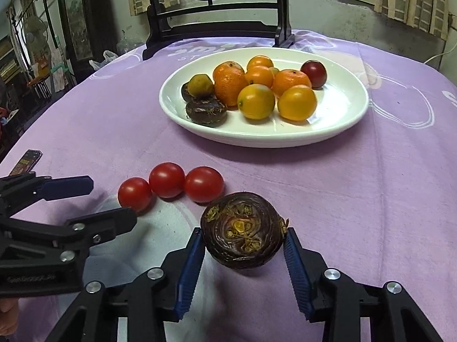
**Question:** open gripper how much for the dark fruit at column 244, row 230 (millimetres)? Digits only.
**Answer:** 43

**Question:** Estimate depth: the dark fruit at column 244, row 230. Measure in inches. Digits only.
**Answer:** 4.2

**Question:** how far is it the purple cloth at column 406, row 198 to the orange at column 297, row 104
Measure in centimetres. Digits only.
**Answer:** 13.6

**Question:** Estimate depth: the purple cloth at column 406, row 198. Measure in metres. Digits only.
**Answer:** 0.153

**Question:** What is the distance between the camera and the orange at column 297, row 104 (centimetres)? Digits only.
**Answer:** 19.8

